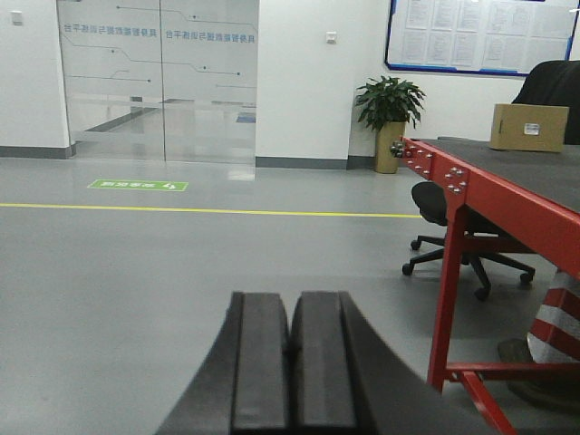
If this photo were printed on thin paper and viewed from the printed side, on which side would the striped cone be: left or right?
Right
If this image were split down the middle into two tiles, which tile would hold the striped cone, right or left?
Right
